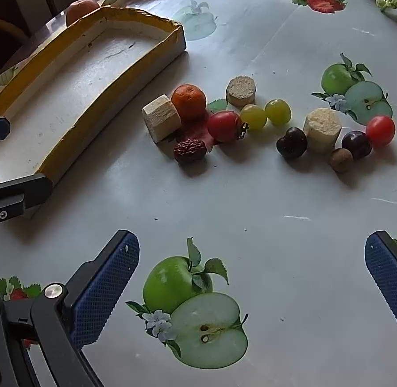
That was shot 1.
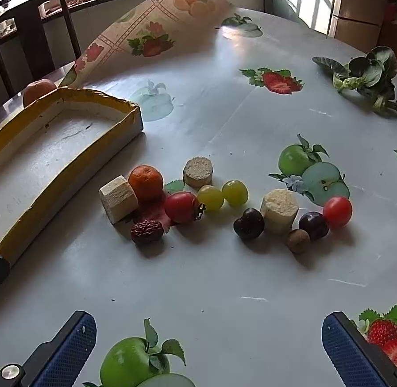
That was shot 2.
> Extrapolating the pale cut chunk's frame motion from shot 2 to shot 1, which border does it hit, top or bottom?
top
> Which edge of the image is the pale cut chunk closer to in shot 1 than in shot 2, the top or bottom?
top
